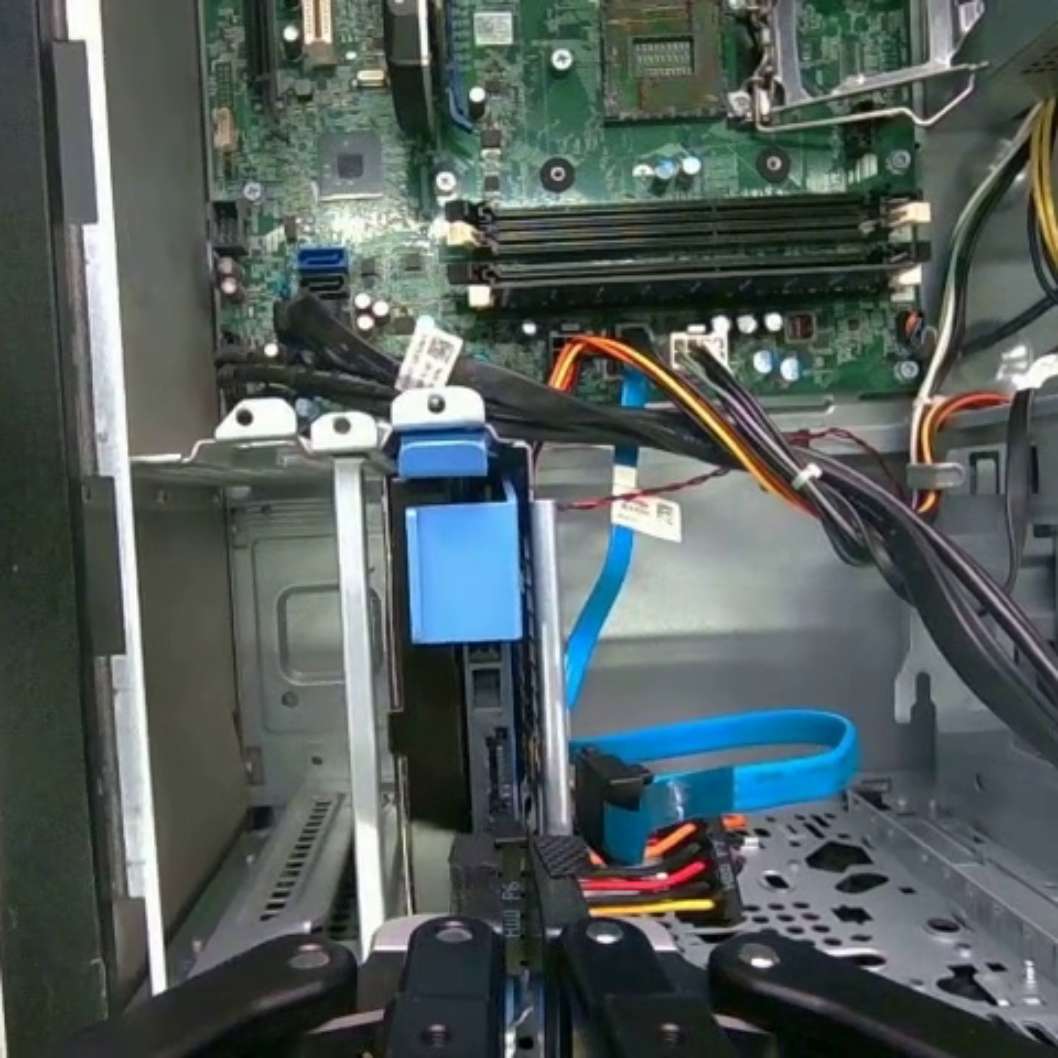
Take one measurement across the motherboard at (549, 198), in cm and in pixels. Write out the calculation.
Physical size: about 23.7 cm
Opposite edges: (212, 198), (915, 198)
Size in the image = 915 - 212 = 703 px
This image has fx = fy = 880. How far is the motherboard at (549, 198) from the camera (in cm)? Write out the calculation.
Depth = focal length * physical size / size in the image = 880 * 23.7 / 703 = 29.7 cm
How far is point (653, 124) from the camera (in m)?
0.30
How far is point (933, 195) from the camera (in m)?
0.31
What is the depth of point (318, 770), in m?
0.32
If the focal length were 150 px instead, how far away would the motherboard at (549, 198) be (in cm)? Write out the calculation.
Depth = focal length * physical size / size in the image = 150 * 23.7 / 703 = 5.1 cm
